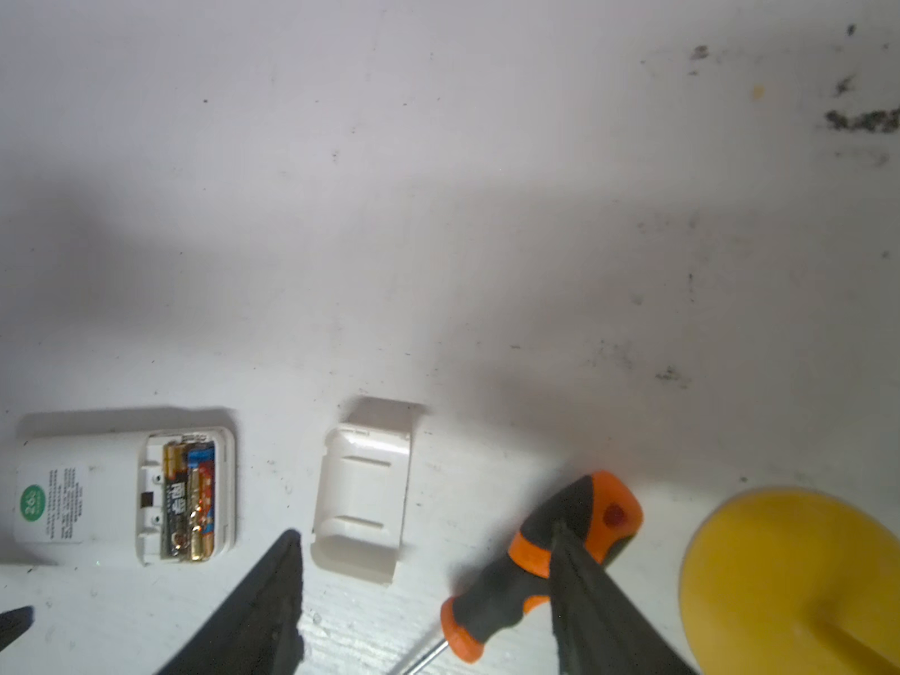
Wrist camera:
Input: If the round green sticker near <34, 500> were nudged slightly to the right in the image, would the gap between it and the screwdriver near <596, 507> in the photo shrink?
A) no
B) yes
Output: B
Input: To slide the round green sticker near <34, 500> away from the centre of the photo, which side of it should you push on, left or right?
A) left
B) right
Output: B
Input: If the camera turned toward the screwdriver near <596, 507> and badly overshot, from which edge of the view would the screwdriver near <596, 507> leave, right or left?
A) right
B) left
Output: B
